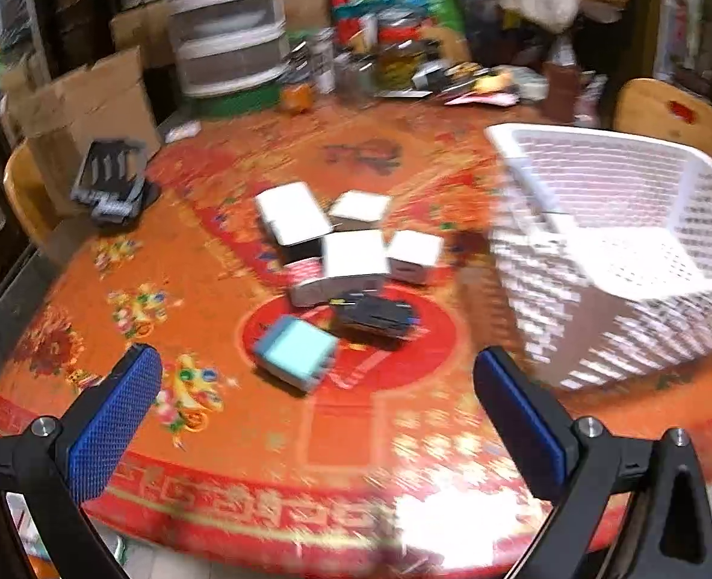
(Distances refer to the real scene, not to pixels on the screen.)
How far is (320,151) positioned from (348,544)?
1.676 ft

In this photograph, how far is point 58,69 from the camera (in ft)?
2.119

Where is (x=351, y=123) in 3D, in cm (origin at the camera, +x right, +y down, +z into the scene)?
(-0.4, -29.7, 61.9)

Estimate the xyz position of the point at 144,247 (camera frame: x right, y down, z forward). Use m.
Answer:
(-0.250, -0.044, 0.386)

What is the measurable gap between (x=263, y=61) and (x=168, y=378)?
0.664 m

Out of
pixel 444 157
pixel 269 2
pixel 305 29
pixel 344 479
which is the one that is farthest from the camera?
pixel 305 29

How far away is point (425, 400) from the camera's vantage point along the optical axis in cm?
25.9

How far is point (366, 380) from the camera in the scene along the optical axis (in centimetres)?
27.3

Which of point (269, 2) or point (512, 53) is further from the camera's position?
point (512, 53)

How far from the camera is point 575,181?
32.4 centimetres

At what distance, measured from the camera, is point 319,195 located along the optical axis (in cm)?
44.9

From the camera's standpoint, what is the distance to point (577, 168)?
31.4 centimetres

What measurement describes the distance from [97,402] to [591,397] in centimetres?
31.0

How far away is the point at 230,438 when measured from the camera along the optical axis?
0.238 meters

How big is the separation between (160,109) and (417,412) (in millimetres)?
1243

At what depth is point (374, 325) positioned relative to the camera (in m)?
0.277

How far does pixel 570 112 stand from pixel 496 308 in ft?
1.876

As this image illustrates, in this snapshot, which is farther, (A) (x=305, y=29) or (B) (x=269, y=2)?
(A) (x=305, y=29)

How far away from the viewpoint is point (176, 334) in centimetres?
30.1

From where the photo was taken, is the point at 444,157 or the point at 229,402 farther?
the point at 444,157

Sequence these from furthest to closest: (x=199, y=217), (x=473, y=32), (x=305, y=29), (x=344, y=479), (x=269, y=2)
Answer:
(x=473, y=32) > (x=305, y=29) > (x=269, y=2) > (x=199, y=217) > (x=344, y=479)

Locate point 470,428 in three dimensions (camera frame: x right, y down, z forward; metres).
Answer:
(0.082, 0.099, 0.241)

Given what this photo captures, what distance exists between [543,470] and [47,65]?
119.7 cm
